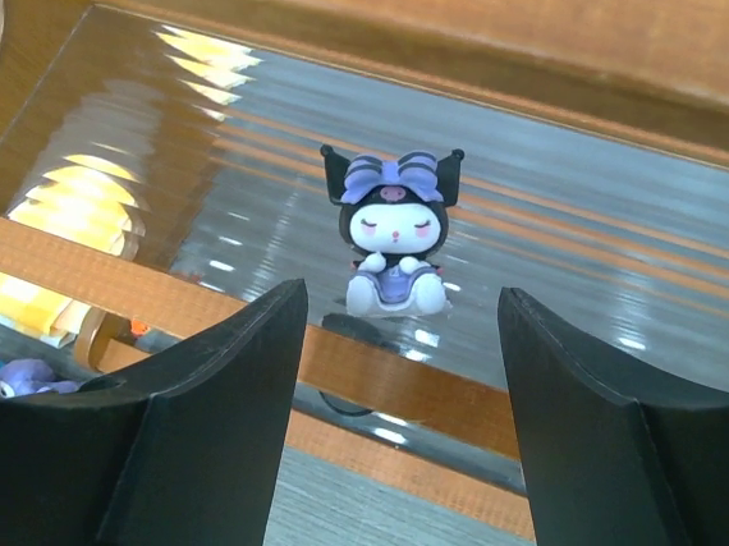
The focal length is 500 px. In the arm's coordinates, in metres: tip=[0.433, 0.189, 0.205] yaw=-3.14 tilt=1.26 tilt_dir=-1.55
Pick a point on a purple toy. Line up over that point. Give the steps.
Purple toy: at (24, 376)
Spot straight below the gripper: (399, 298)
Error right in the picture ≈ -0.240 m
Error up in the picture ≈ -0.006 m
Picture right, in the arm's axes = (cos(yaw), sin(yaw)) = (cos(-3.14), sin(-3.14)) = (-1.000, -0.002)
Picture up, in the arm's axes = (-sin(yaw), cos(yaw)) = (0.002, -1.000)
Move = error right × picture right + error up × picture up = -0.240 × (-1.000, -0.002) + (-0.006) × (0.002, -1.000) = (0.240, 0.006) m
Target = tip + move = (0.433, 0.189) + (0.240, 0.006) = (0.673, 0.195) m
Distance to move = √(0.240² + 0.006²) = 0.240 m
Lined up before moving (within 0.02 m)? 0.240 ≥ 0.02, so no
